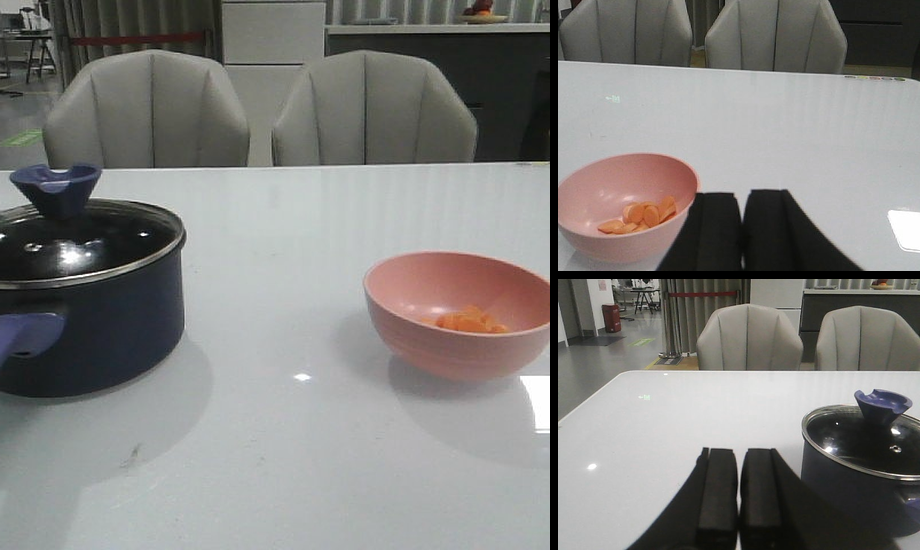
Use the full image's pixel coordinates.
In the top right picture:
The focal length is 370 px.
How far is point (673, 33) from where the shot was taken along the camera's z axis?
4.223 ft

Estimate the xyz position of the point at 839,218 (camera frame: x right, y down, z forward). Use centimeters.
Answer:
(11.0, 9.2, 41.1)

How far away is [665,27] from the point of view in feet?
4.321

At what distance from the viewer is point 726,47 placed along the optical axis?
1.262m

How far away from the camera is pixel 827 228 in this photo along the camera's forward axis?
39.7 cm

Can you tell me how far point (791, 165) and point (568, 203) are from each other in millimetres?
281

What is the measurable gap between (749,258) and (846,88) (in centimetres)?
75.7

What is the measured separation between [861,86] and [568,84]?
0.633 m

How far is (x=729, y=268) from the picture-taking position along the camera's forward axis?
83 millimetres

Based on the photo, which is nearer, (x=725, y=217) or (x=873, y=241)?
(x=725, y=217)

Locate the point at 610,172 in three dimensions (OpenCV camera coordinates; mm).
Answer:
(-139, 40, 400)

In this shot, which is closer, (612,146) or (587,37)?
(612,146)

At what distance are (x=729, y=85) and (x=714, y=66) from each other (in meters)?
0.479

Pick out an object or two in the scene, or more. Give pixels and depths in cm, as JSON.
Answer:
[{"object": "ham", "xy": [642, 216], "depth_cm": 38.1}, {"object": "pink bowl", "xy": [623, 205], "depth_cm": 40.5}]

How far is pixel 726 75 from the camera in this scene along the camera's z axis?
86.3cm

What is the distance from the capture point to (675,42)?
1.290 meters

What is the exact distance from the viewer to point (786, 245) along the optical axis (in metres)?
0.094
